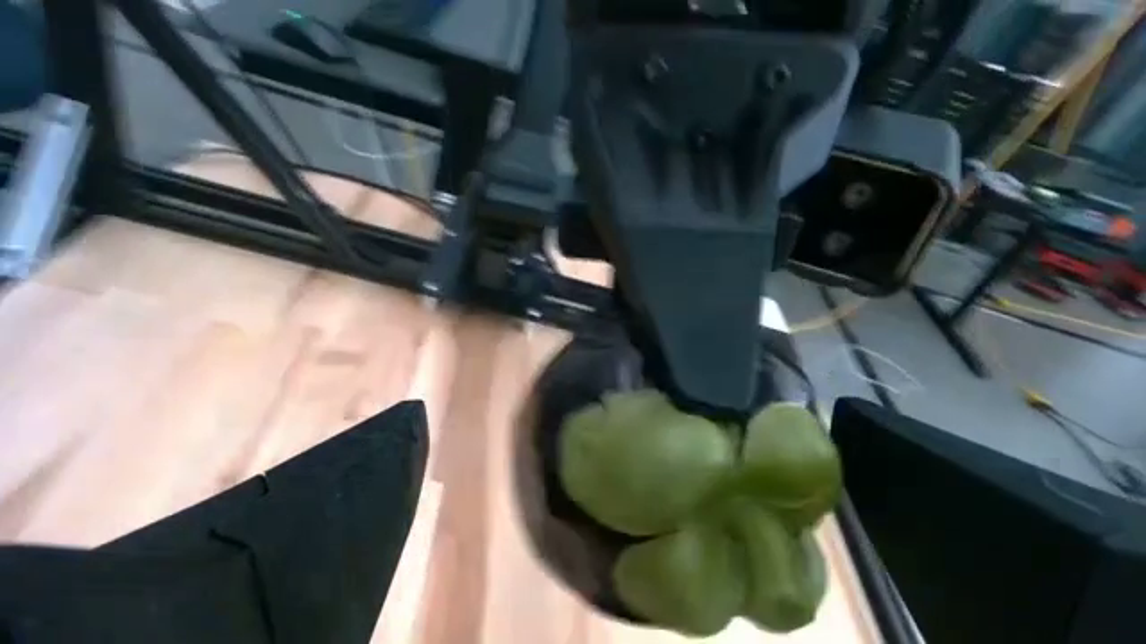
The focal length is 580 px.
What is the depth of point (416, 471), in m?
0.100
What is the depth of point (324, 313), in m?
0.526
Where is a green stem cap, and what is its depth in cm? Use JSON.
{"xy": [697, 492], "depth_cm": 10.3}
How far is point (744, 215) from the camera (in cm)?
11.7
